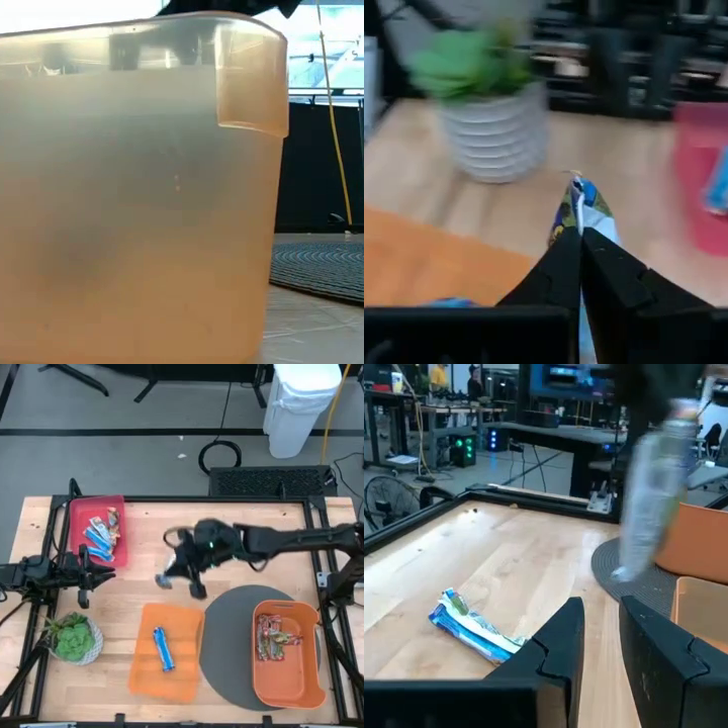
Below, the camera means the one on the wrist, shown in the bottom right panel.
Align with the silvery-grey bar at (652, 489): left or right? -> For the silvery-grey bar at (652, 489), it's right.
How far must the jaws travel forward to reach the level of the silvery-grey bar at (652, 489) in cm? -> About 11 centimeters along the axis.
In the robot's wrist image, does the tool tip move up or down to aim at the silvery-grey bar at (652, 489)? -> It's up.
